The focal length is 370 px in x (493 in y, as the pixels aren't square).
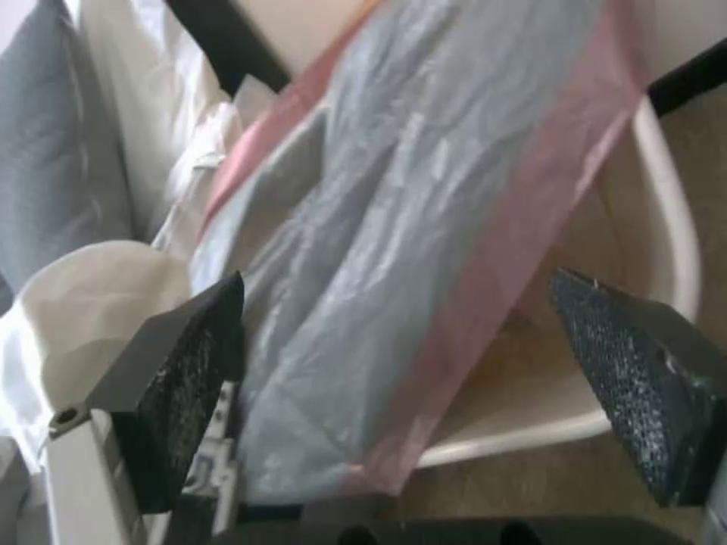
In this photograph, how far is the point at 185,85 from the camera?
621 millimetres

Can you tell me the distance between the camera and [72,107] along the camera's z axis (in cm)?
54.8

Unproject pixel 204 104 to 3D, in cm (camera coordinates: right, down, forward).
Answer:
(-27.7, -21.6, 62.5)

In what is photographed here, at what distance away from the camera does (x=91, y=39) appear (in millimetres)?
574

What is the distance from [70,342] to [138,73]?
0.41 m

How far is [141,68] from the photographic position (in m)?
0.60

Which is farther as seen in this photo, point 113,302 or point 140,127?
point 140,127

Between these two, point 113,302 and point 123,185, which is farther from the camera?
point 123,185

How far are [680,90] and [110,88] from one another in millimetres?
946

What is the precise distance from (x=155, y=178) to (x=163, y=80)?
125 millimetres

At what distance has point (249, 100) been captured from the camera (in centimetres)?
68.7

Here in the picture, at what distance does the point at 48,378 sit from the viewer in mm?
320

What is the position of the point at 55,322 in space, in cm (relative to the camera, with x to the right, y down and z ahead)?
(-28.8, 3.5, 33.7)

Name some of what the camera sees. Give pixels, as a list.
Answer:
- sheet (394, 228)

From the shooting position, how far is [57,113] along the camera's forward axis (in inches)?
21.21

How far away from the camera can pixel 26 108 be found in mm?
528

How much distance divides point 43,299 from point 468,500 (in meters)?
0.61
